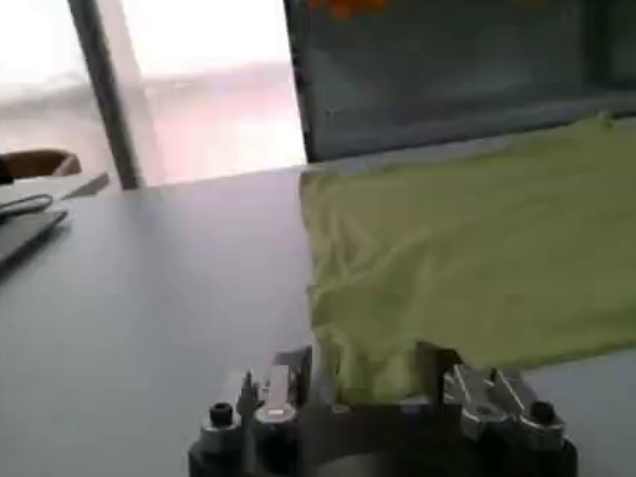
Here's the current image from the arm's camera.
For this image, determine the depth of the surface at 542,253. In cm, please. 31.0 centimeters.
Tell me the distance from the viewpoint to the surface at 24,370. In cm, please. 27.7 centimeters.
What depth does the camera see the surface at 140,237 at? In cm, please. 47.9 centimeters.
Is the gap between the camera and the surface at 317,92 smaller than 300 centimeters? Yep.
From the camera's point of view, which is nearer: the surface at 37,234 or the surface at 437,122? The surface at 37,234.
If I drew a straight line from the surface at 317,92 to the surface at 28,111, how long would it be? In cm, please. 108.0 centimeters.
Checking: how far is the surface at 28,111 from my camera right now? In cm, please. 179.4 centimeters.
